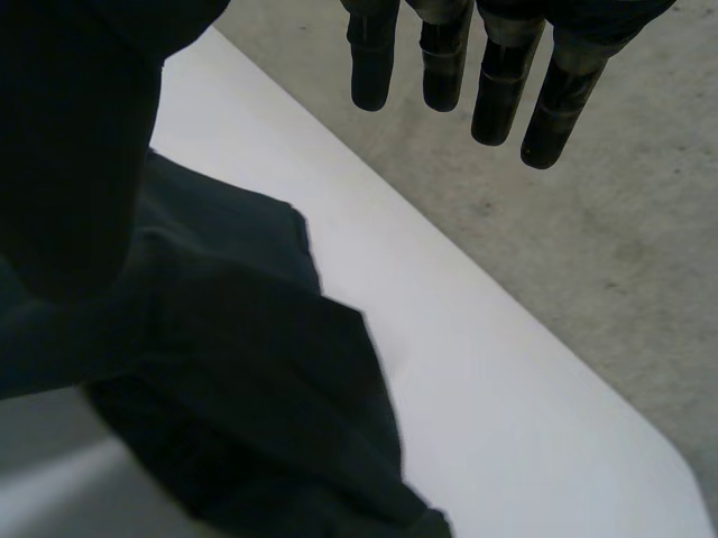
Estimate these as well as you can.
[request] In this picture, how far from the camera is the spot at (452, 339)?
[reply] The spot at (452, 339) sits about 17.7in away.
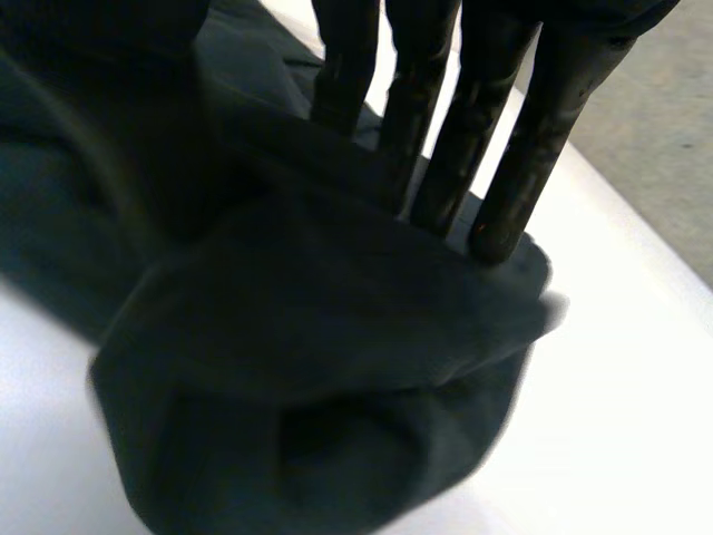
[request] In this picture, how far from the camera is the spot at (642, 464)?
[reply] The spot at (642, 464) sits about 8.7in away.
